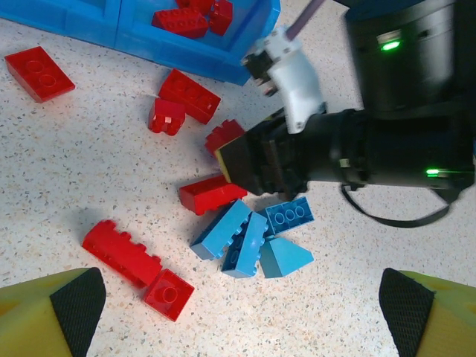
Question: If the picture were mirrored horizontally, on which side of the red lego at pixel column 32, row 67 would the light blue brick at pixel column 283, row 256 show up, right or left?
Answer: Left.

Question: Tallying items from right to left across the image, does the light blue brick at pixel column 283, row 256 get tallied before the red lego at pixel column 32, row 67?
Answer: Yes.

